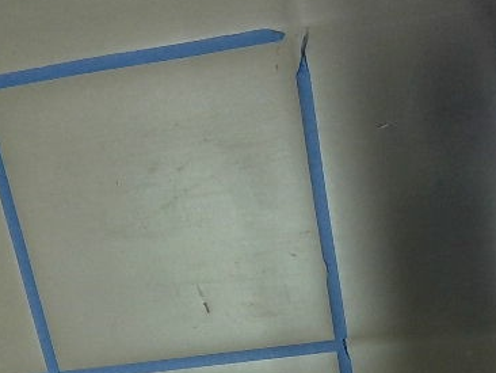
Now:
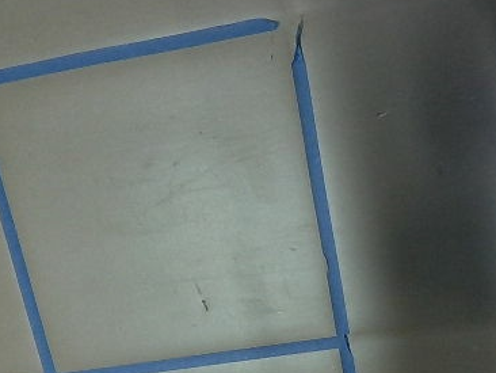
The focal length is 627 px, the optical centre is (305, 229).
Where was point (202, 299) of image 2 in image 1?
[204, 301]
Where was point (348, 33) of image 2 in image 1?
[353, 45]
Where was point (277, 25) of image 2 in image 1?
[282, 36]
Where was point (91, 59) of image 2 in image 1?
[99, 64]
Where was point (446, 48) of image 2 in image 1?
[448, 61]
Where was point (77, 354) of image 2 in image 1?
[80, 353]
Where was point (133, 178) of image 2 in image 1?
[138, 182]
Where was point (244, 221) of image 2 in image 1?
[247, 227]
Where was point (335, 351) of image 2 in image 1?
[333, 354]
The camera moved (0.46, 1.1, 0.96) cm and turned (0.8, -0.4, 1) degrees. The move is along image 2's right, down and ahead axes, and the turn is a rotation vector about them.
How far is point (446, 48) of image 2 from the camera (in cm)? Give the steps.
In image 1: (448, 61)
Lens distortion: small
With the camera's turn undone = (448, 61) rotated by (-0.8, 0.4, -1) degrees = (449, 68)
Shift in y = 68 − 48 = 20 px
Pixels from centre = 68 − 229 = -161 px
Depth = (focal length × move down − pixels from centre × move ahead) / shift = (627 × 1.1 − (-161) × 0.96) / 20 = (689.7 − (-154.56)) / 20 = 844.26 / 20 = 42.2 cm
